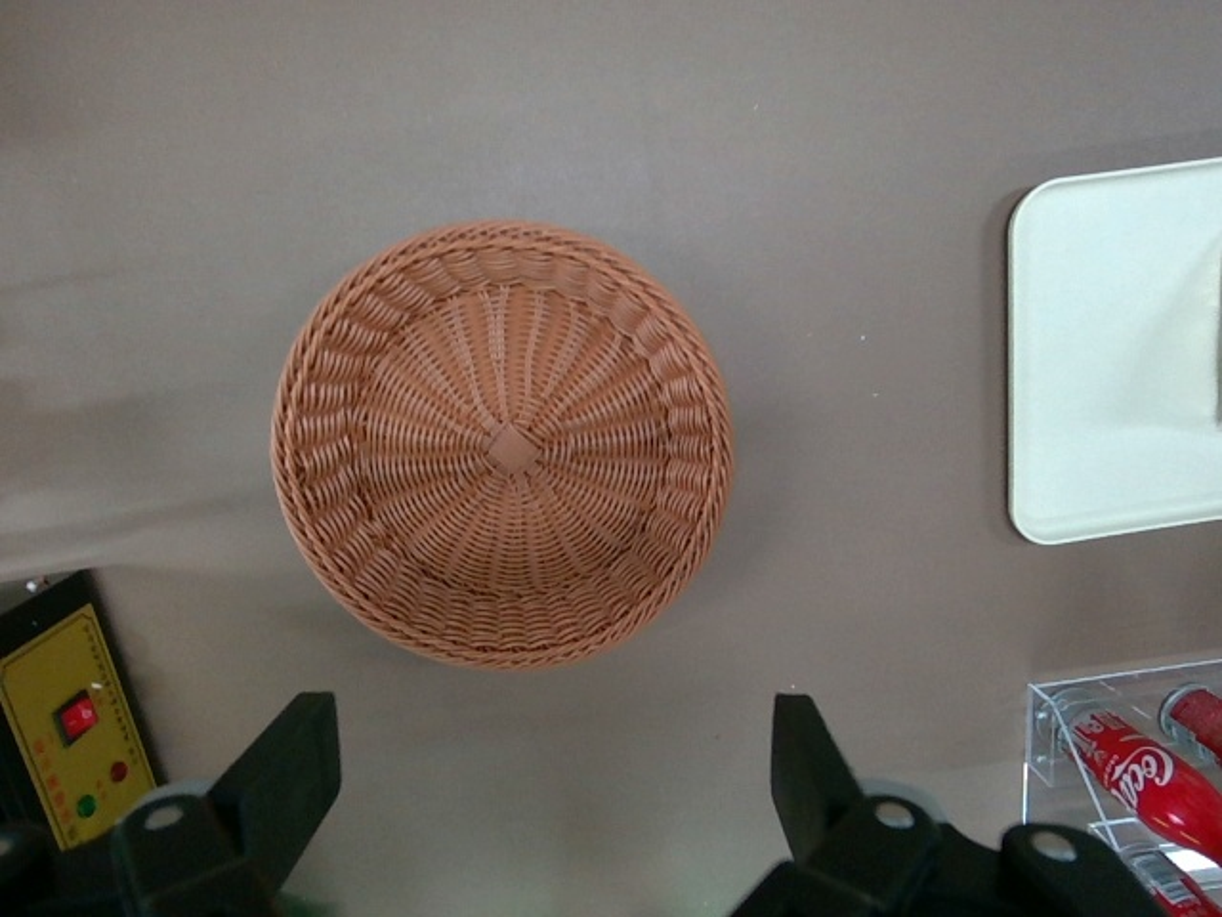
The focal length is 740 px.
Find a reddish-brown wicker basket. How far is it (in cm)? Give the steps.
Location: (503, 459)
Opposite edges: (273, 445), (730, 445)
Apparent size = 730 − 273 = 457 px
True size ≈ 28.9 cm
Depth = focal length × true size ÷ apparent size = 740 × 28.9 ÷ 457 = 46.8 cm
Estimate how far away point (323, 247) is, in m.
0.490
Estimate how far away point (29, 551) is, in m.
0.524
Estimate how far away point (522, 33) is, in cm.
46.8
